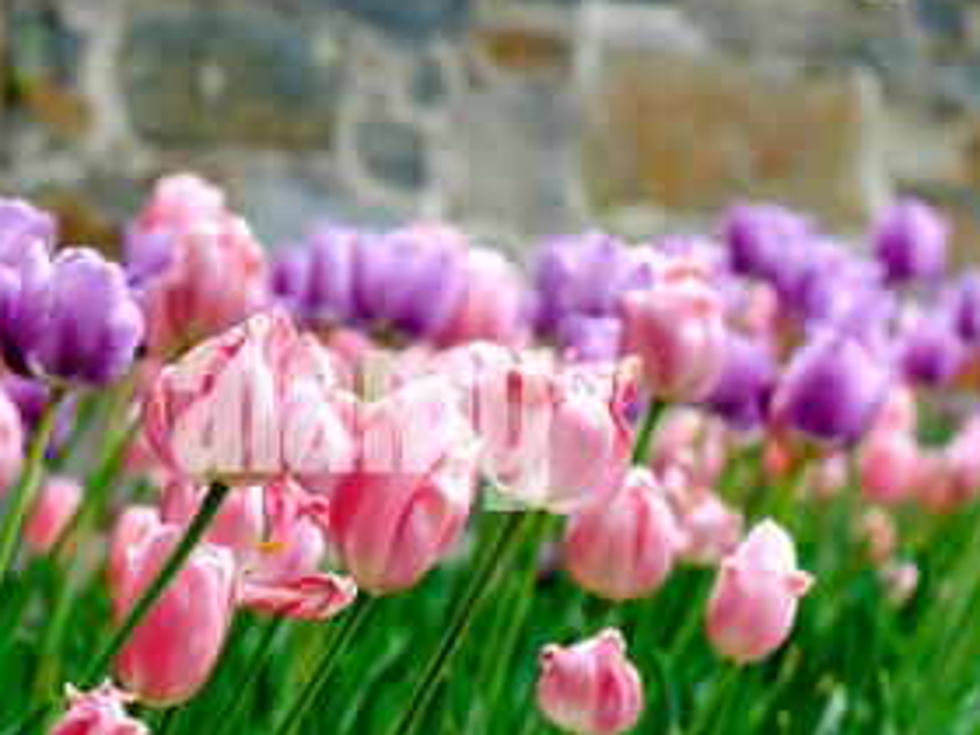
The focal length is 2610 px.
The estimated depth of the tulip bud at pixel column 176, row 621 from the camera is 78.6 centimetres.
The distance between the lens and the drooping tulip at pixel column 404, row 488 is 77.0 centimetres.
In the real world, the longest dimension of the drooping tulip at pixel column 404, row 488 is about 6.6 centimetres.
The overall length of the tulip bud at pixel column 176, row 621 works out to 5.2 centimetres.
